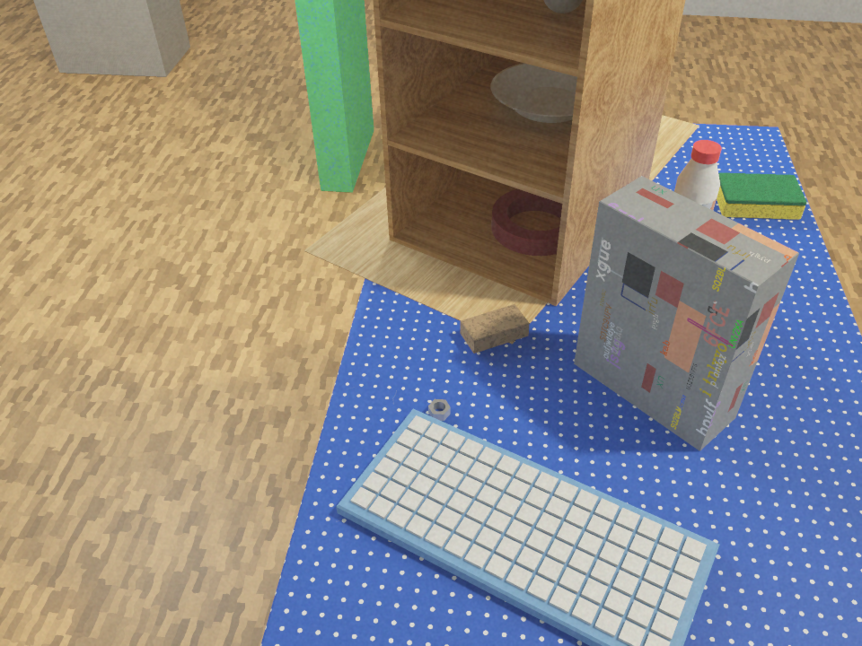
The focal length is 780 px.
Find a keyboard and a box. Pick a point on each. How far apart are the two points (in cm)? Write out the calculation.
Keyboard: at (532, 536), depth: about 65.8 cm
Box: at (494, 328), depth: about 83.5 cm
Offset across the image: about 17.4 cm
Depth offset = 83.5 - 65.8 = 17.7 cm
Total distance = sqrt(offset across the image^2 + depth offset^2) = sqrt(17.4^2 + 17.7^2) = 24.8 cm
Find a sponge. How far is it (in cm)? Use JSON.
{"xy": [760, 196], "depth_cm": 99.5}
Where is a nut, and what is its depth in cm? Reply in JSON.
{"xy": [442, 405], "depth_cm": 78.0}
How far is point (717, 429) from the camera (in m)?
0.74
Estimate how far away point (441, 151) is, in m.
0.86
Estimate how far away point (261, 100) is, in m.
3.25
